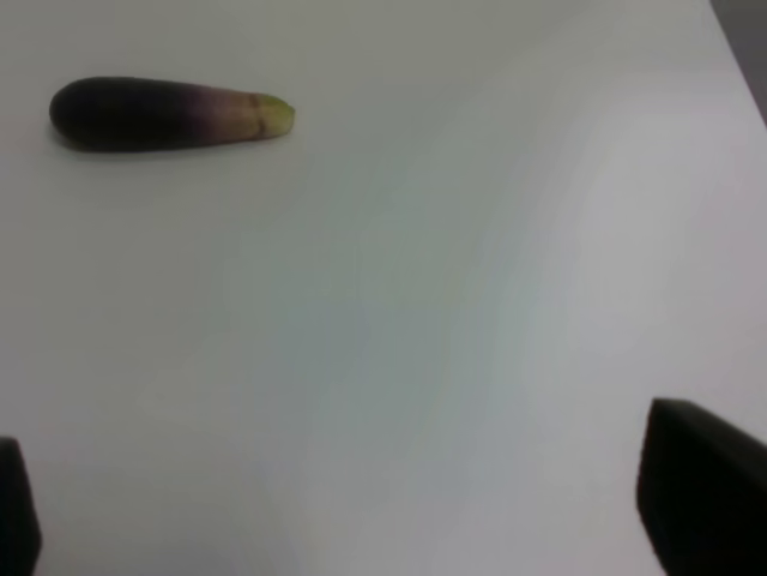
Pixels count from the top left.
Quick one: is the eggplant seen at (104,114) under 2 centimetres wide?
Nope
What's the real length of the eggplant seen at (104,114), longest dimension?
15.5 centimetres
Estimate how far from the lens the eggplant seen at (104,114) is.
46.7 centimetres
